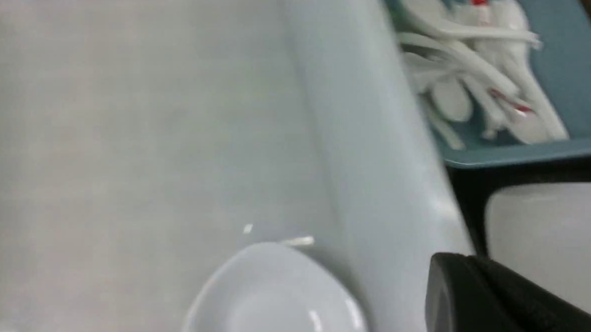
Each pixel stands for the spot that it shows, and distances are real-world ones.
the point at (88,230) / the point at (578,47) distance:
50.7 centimetres
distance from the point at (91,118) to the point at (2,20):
12.6 centimetres
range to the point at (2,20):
41.6 centimetres
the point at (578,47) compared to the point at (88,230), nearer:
The point at (88,230)
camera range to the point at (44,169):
38.5 centimetres
